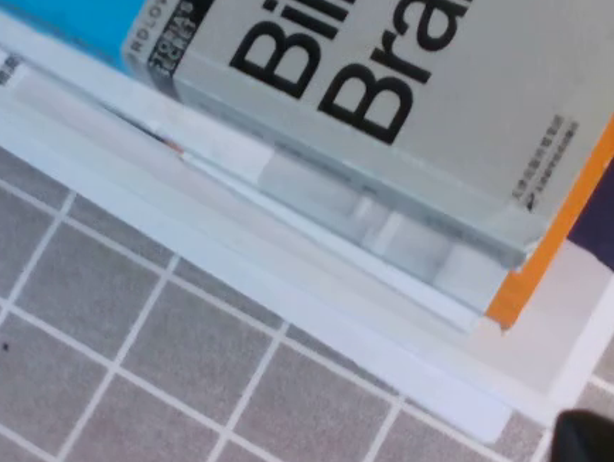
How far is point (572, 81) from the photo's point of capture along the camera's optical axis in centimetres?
22.1

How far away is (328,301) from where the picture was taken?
0.870ft

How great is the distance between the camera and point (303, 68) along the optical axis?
0.230 metres

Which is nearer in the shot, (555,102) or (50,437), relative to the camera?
(555,102)

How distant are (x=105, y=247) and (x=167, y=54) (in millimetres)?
110

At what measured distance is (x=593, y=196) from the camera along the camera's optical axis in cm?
26.4

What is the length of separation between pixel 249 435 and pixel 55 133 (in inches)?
4.90

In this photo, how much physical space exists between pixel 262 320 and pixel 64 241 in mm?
83

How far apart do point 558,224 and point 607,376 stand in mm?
88

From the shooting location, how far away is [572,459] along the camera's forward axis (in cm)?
10.9

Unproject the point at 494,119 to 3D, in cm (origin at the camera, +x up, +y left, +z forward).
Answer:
(2.8, -4.8, 22.2)

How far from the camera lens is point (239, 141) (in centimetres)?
24.9

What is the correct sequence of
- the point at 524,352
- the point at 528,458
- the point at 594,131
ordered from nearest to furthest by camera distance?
1. the point at 594,131
2. the point at 524,352
3. the point at 528,458

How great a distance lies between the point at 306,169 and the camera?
24.5cm

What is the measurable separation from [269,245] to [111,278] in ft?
0.267

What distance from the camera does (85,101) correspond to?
0.917 ft

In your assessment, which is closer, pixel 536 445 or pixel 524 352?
pixel 524 352

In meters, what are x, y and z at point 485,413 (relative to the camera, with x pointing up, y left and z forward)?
(-0.054, -0.053, 0.257)

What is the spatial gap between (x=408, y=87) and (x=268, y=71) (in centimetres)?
3.8

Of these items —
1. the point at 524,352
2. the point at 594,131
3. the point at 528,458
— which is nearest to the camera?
the point at 594,131

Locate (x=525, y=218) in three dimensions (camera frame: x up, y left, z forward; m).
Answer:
(0.003, -0.054, 0.216)

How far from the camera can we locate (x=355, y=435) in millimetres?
301
